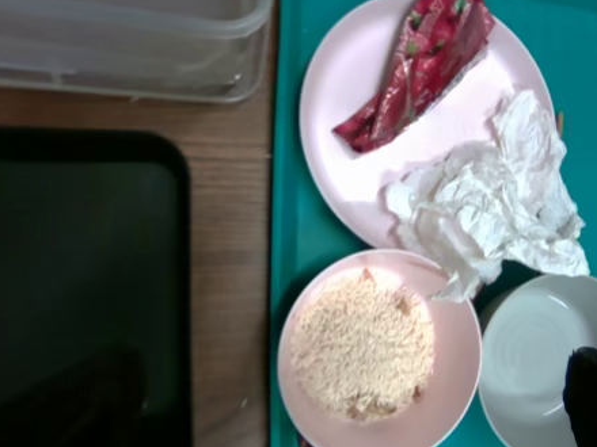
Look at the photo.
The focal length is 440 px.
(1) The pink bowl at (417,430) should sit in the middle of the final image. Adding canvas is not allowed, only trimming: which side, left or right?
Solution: left
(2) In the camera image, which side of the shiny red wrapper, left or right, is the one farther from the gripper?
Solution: right
